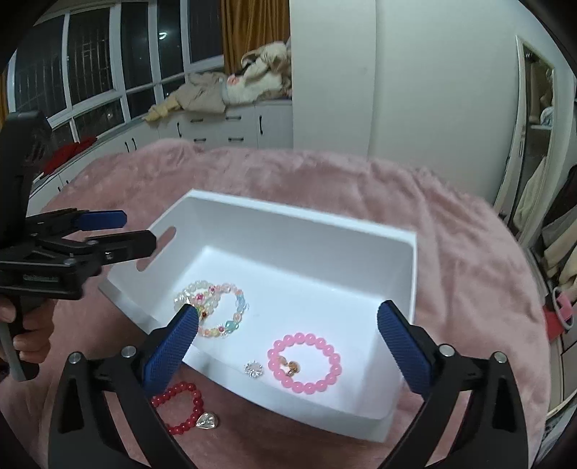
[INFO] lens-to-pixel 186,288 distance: 286 mm
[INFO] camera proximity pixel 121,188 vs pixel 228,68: pixel 121,188
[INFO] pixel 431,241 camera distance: 301 mm
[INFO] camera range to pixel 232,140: 1516 mm
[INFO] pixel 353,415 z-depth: 93 mm
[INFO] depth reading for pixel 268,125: 1353 mm
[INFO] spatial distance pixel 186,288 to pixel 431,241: 379 mm
